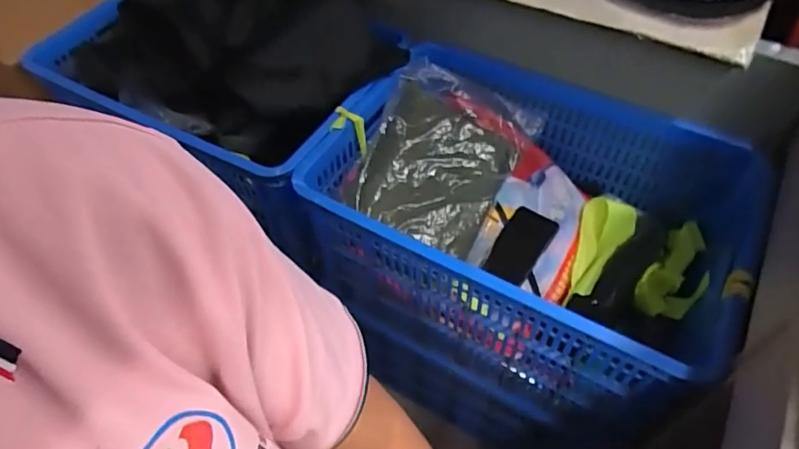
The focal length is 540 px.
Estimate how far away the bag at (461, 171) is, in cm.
90.9
